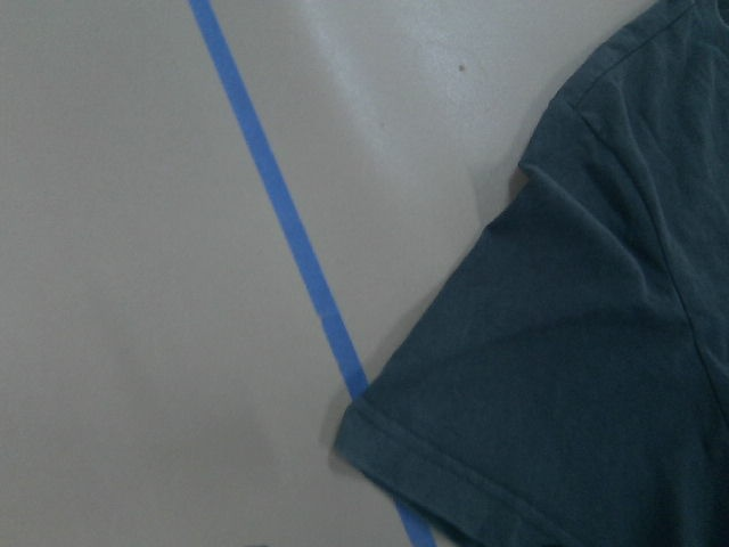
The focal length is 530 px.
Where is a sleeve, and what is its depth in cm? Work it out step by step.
Position in the image: (519, 421)
Opposite edges: (448, 279), (682, 434)
Span in the image = sqrt((682 - 448)**2 + (434 - 279)**2) = 281 px
Real span ~ 14.0 cm
Depth = focal length * real span / span in the image = 530 * 14.0 / 281 = 26.4 cm
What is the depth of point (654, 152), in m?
0.298
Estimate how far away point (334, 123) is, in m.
0.269
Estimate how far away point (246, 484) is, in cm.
22.3
